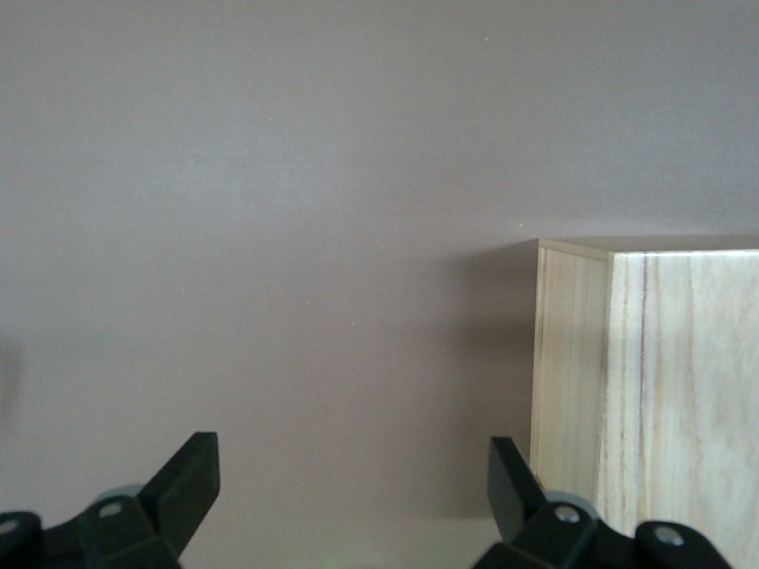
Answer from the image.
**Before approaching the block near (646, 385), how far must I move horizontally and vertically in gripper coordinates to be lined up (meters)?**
Right 0.252 m and down 0.048 m

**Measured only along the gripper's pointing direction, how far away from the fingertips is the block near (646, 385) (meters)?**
~0.252 m

